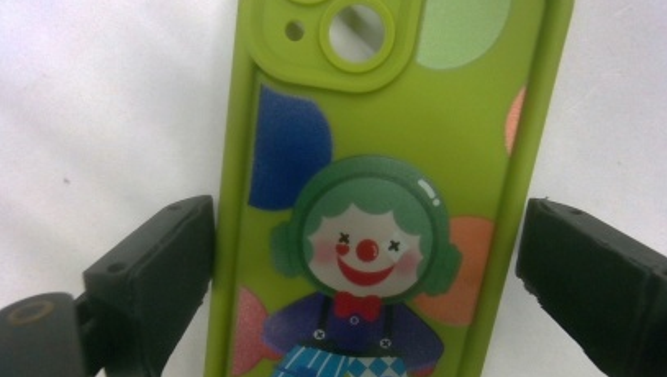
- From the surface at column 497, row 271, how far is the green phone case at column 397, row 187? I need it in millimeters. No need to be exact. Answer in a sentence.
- The straight-line distance between the surface at column 497, row 271 and the green phone case at column 397, row 187 is 35 mm.
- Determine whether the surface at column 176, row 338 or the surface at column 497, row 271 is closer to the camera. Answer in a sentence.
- Between the surface at column 176, row 338 and the surface at column 497, row 271, the one that comes first in depth is the surface at column 176, row 338.
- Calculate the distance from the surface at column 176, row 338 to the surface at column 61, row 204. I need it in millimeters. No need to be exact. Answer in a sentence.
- From the surface at column 176, row 338 to the surface at column 61, row 204 it is 63 mm.
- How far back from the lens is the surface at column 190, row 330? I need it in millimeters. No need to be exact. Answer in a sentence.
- The distance from the camera to the surface at column 190, row 330 is 105 mm.
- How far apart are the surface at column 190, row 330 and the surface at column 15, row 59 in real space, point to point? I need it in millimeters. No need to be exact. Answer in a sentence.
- Measured point to point, the surface at column 190, row 330 and the surface at column 15, row 59 are 88 mm apart.
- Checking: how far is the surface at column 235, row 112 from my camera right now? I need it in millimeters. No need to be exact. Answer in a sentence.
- The distance from the camera to the surface at column 235, row 112 is 86 mm.
